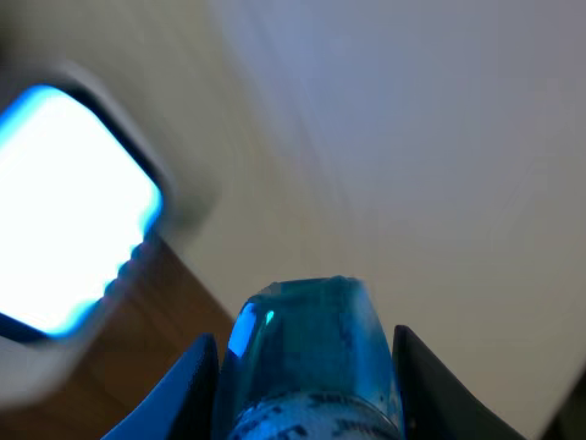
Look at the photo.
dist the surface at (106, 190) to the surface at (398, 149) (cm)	14.6
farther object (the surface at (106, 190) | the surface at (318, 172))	surface at (318, 172)
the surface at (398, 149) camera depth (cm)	21.5
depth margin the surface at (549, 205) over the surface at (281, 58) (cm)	5.0
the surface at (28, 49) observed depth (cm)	19.5
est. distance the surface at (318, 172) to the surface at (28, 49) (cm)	16.1
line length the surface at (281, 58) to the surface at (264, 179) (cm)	8.1
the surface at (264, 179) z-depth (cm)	24.5
